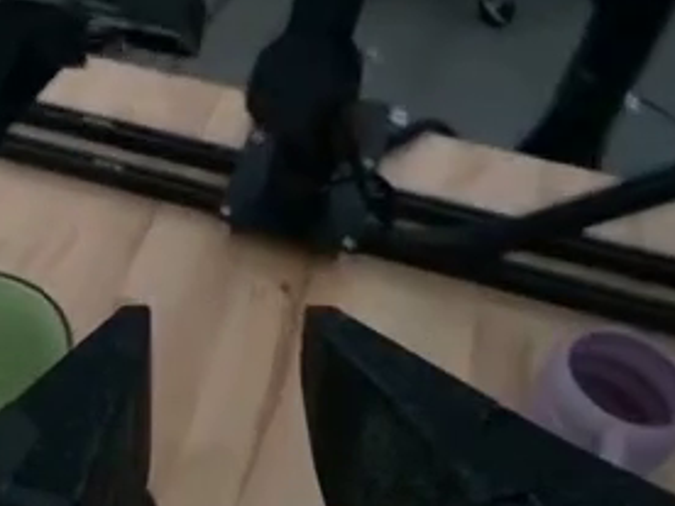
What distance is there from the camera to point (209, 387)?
590 millimetres

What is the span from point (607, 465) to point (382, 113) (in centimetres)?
74.6

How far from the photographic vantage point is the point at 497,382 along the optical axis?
647 millimetres

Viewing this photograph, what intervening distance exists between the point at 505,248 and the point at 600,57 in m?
1.33

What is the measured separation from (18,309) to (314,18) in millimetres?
349

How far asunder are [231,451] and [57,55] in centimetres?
35.8

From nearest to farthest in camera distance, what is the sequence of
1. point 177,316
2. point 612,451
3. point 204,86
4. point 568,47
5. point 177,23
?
point 177,23, point 612,451, point 177,316, point 204,86, point 568,47

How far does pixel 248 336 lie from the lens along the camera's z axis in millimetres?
629

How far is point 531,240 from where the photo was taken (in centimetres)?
66.9

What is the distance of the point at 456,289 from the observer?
2.313ft

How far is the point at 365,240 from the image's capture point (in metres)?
0.70

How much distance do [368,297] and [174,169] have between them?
0.21 m

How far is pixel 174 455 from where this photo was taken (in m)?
0.55

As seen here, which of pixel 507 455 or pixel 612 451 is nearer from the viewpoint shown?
pixel 507 455

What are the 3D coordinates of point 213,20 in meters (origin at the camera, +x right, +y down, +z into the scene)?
(-0.371, -0.699, 2.330)

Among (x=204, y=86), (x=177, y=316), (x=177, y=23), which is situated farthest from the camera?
(x=204, y=86)

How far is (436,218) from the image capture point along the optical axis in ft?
2.42

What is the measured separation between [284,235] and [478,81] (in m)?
1.86

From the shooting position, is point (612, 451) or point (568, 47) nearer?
point (612, 451)

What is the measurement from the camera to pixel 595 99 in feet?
6.29

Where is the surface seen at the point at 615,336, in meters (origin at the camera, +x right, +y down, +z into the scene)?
(0.170, 0.051, 0.550)

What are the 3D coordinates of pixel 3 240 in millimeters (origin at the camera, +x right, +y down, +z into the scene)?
(-285, -9, 640)

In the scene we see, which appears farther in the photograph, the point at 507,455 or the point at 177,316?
the point at 177,316
